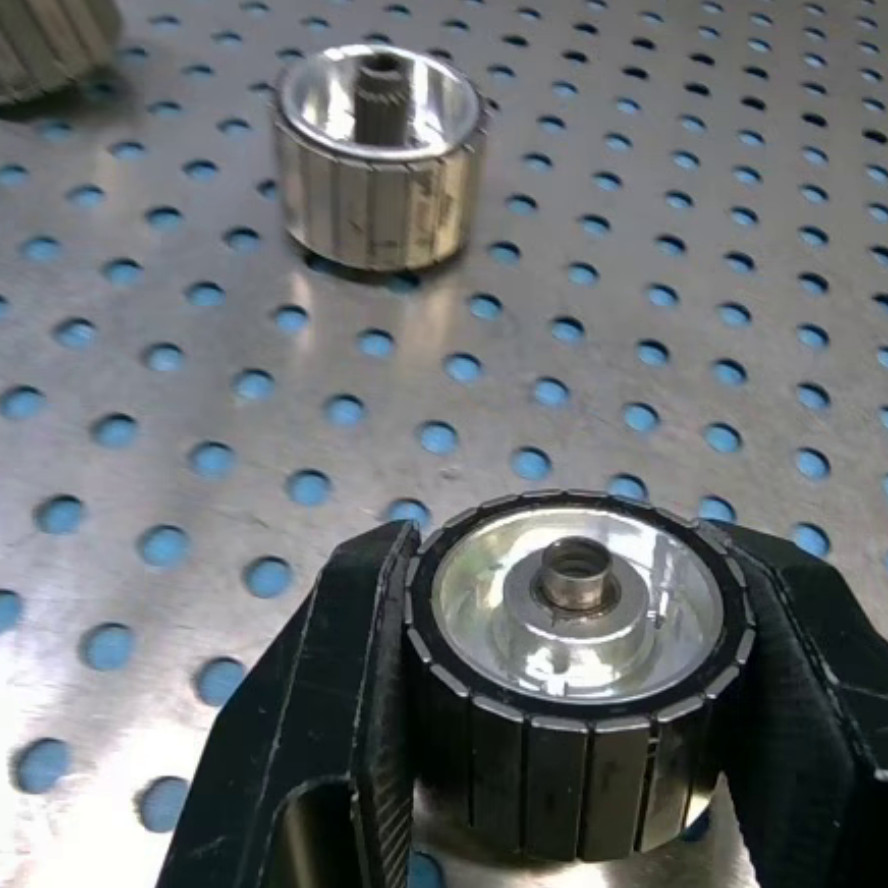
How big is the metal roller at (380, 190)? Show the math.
Actual span ≈ 3.9 cm
Opposite edges: (380, 45), (380, 269)
Apparent span = 269 - 45 = 224 px
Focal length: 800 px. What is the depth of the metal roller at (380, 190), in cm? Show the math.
Depth = focal length · actual span / apparent span = 800 · 3.9 / 224 = 13.9 cm
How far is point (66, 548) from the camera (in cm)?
11.4
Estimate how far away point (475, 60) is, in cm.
19.8
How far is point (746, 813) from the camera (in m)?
0.08
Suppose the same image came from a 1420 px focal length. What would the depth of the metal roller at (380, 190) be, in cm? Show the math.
Depth = focal length · actual span / apparent span = 1420 · 3.9 / 224 = 24.7 cm
